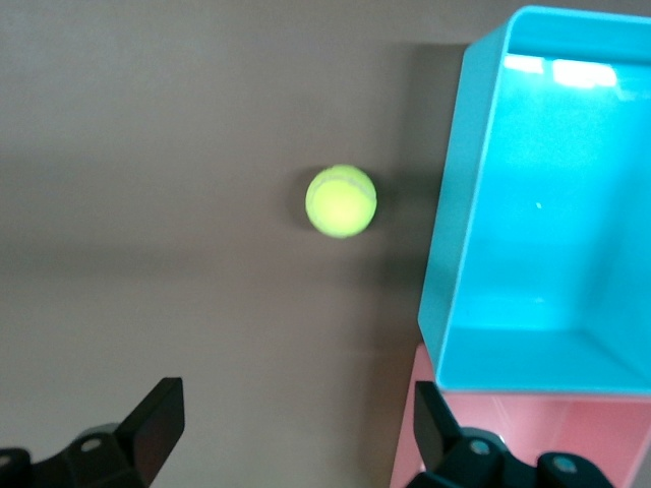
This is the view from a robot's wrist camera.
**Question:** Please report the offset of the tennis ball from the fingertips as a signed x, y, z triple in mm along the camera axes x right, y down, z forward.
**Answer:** (22, -102, 182)

